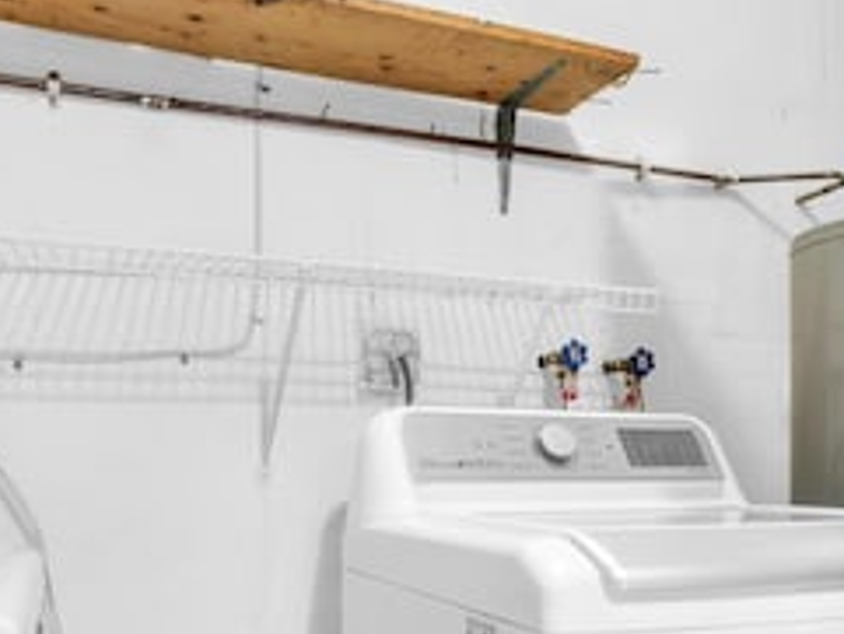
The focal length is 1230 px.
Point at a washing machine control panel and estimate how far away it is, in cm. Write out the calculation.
Position in the image: (558, 446)
Opposite edges: (404, 443), (716, 453)
Apparent size = sqrt((716 - 404)^2 + (453 - 443)^2) = 312 px
Real size ≈ 55.0 cm
Distance = focal length * real size / apparent size = 1230 * 55.0 / 312 = 216.8 cm
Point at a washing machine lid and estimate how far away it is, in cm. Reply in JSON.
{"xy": [691, 562], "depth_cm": 155.1}
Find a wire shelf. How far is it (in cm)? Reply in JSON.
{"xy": [138, 317], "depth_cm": 228.9}
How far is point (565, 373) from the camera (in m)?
2.557
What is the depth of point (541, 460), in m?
2.149
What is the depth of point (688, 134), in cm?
279.1
